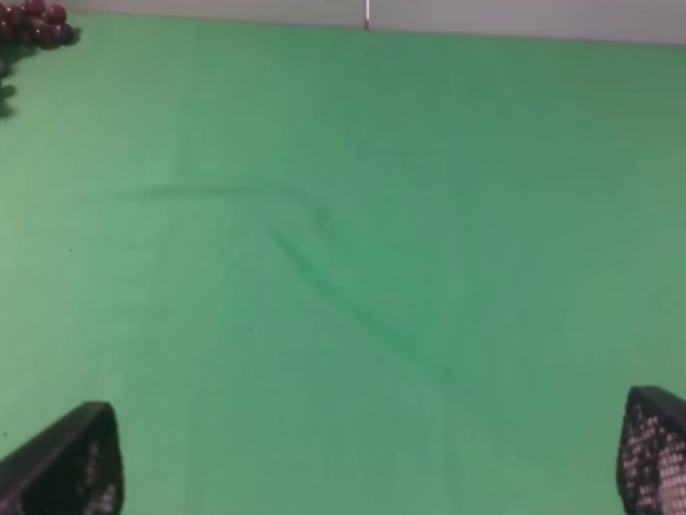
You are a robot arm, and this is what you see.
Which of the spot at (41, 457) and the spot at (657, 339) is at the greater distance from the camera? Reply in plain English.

Looks like the spot at (657, 339).

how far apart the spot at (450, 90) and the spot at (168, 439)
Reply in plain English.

~38.9 cm

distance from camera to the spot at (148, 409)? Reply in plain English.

That's 38.0 cm.

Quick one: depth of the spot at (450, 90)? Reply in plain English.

58.6 cm.

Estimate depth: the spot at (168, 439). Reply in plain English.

Approximately 36.7 cm.

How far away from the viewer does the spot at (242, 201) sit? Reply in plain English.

The camera is 49.6 cm from the spot at (242, 201).

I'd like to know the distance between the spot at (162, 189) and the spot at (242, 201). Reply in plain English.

Roughly 6.6 cm in a straight line.

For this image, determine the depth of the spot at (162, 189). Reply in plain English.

It's roughly 50.8 cm from the lens.

